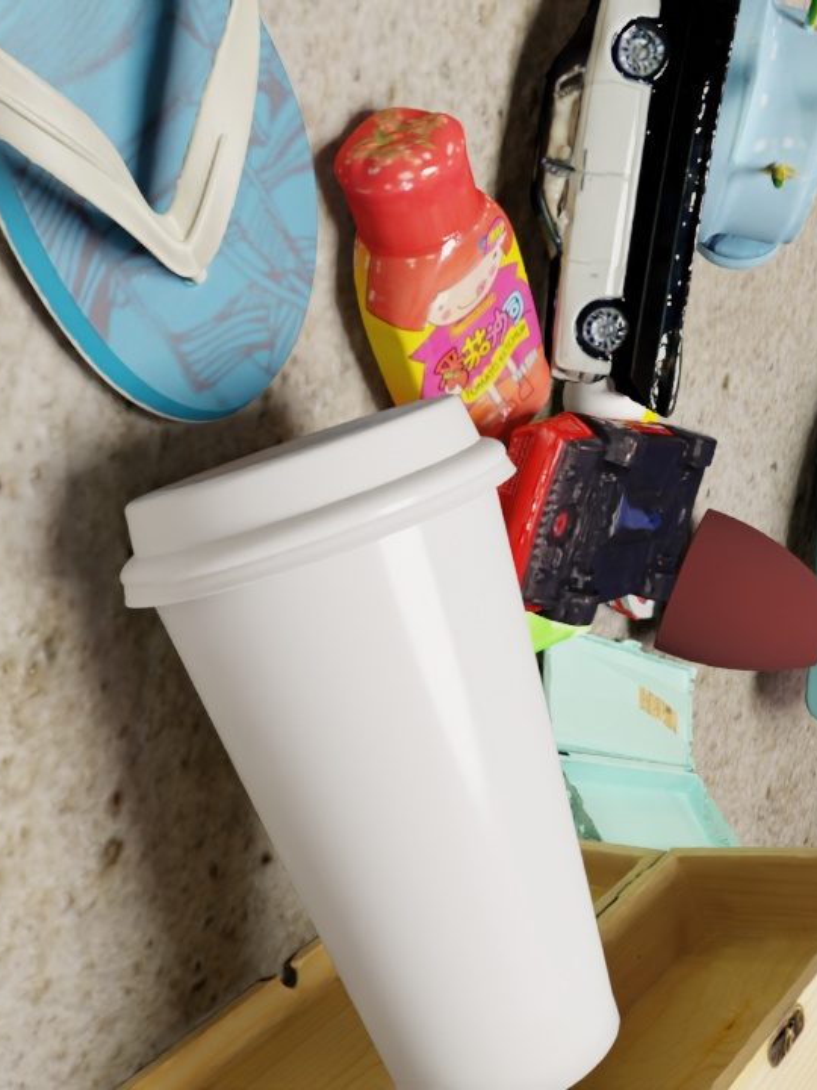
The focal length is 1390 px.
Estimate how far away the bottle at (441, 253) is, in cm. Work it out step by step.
Edges: (400, 107), (484, 435)
Real size: about 12.9 cm
Apparent size = sqrt((484 - 400)^2 + (435 - 107)^2) = 339 px
Distance = focal length * real size / apparent size = 1390 * 12.9 / 339 = 52.9 cm
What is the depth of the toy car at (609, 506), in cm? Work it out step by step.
Edges: (501, 496), (697, 496)
Real size: about 8.5 cm
Apparent size = 697 - 501 = 196 px
Distance = focal length * real size / apparent size = 1390 * 8.5 / 196 = 60.3 cm
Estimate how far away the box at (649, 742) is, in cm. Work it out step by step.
Edges: (608, 639), (660, 850)
Real size: about 12.1 cm
Apparent size = sqrt((660 - 608)^2 + (850 - 639)^2) = 217 px
Distance = focal length * real size / apparent size = 1390 * 12.1 / 217 = 77.5 cm
